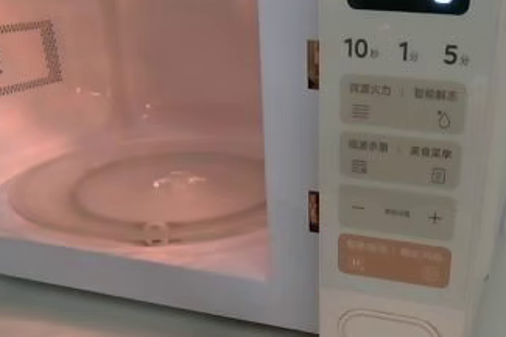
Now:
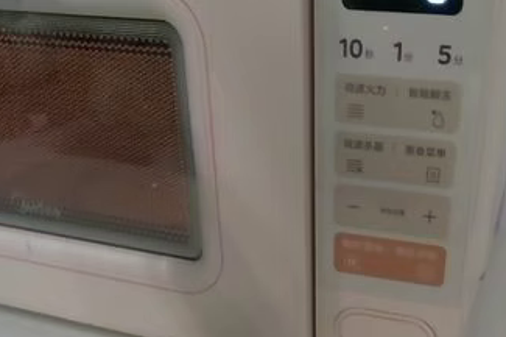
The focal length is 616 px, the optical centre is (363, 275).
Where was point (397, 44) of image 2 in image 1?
[403, 44]
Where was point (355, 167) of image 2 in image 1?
[360, 168]
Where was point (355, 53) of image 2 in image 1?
[360, 53]
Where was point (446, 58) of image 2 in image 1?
[452, 58]
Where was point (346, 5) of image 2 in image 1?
[351, 4]
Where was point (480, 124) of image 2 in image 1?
[486, 124]
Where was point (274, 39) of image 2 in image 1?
[279, 39]
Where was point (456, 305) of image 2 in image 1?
[461, 306]
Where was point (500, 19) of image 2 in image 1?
out of view
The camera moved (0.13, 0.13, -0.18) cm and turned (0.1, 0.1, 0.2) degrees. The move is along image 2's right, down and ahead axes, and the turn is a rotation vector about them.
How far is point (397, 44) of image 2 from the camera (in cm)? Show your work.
In image 1: (403, 44)
Lens distortion: small
With the camera's turn undone = (403, 44) rotated by (-0.1, -0.1, -0.2) degrees = (401, 45)
Disparity in x = 401 − 397 = 4 px, too small to triangulate
Depth ≈ 27.0 cm
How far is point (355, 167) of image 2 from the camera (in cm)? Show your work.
In image 1: (360, 168)
Lens distortion: small
With the camera's turn undone = (360, 168) rotated by (-0.1, -0.1, -0.2) degrees = (359, 169)
Disparity in x = 359 − 355 = 4 px, too small to triangulate
Depth ≈ 30.2 cm
